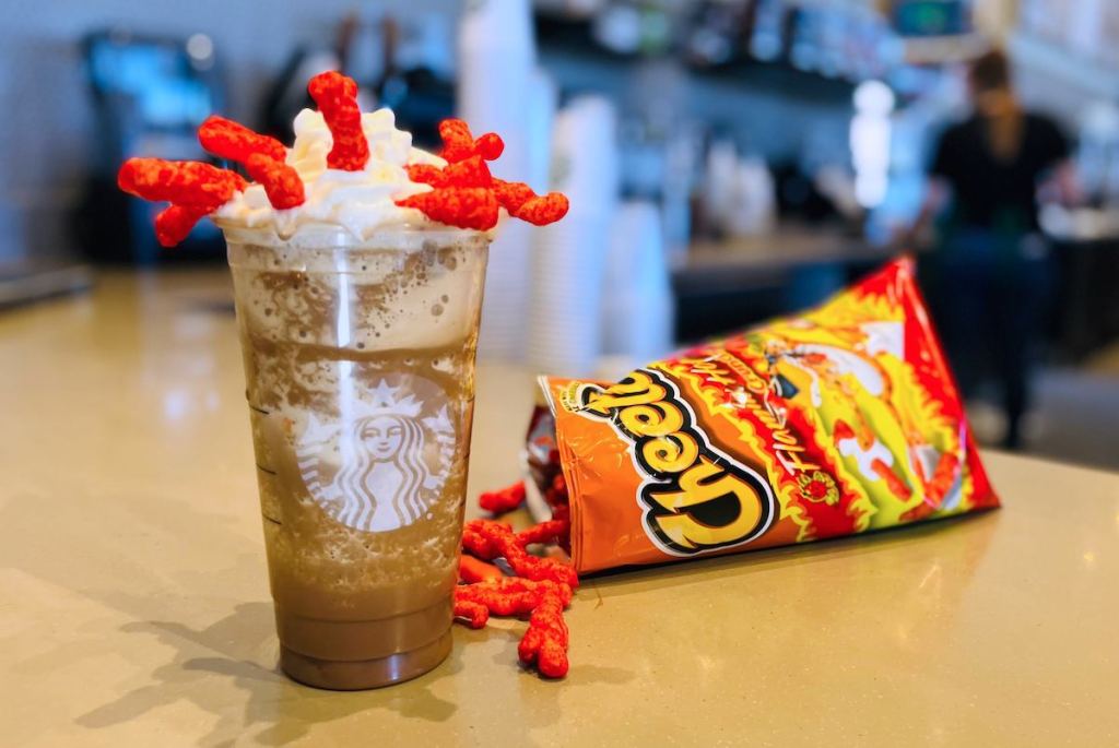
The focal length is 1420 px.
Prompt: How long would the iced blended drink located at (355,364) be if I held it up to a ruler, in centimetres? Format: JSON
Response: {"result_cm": 22.2}

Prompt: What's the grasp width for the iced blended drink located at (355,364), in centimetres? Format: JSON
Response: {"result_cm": 8.1}

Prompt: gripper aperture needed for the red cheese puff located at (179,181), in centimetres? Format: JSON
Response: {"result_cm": 1.5}

